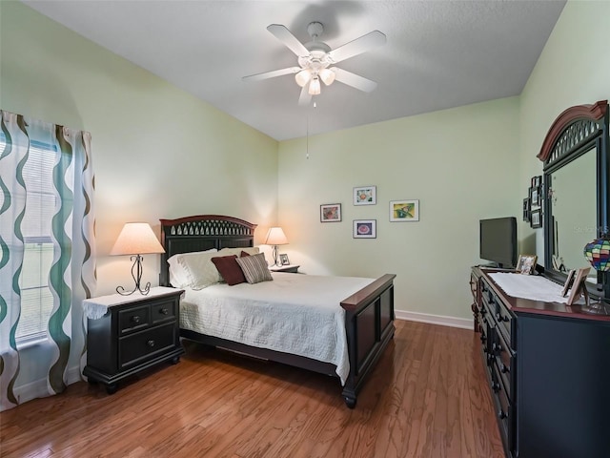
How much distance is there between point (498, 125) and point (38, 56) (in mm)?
4709

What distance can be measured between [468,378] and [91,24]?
432 centimetres

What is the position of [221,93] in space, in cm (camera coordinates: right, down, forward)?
(-101, -164, 342)

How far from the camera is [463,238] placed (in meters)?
3.75

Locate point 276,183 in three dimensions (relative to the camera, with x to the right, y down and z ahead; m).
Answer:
(-0.51, -0.82, 5.16)

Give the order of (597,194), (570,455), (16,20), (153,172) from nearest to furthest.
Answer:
(570,455) < (597,194) < (16,20) < (153,172)

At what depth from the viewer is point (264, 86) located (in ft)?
10.6

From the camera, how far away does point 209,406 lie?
6.81ft

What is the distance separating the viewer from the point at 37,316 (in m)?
2.16

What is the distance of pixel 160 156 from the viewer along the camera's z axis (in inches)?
123

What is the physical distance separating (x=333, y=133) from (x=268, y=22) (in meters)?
2.52

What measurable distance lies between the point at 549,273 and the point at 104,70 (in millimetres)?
4167

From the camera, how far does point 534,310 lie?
1306 millimetres

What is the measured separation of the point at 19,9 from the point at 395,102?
3.62 metres

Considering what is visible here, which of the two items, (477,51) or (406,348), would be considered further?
(406,348)

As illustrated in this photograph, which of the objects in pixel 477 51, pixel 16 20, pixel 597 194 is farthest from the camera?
pixel 477 51

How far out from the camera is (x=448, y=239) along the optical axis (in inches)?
151

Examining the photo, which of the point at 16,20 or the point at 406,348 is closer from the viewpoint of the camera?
the point at 16,20

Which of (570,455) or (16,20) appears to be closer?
(570,455)

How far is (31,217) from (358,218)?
3.72 meters

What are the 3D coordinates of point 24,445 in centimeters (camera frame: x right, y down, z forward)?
(-168, 129, 169)

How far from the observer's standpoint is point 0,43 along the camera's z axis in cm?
202

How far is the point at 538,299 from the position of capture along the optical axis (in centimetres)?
148
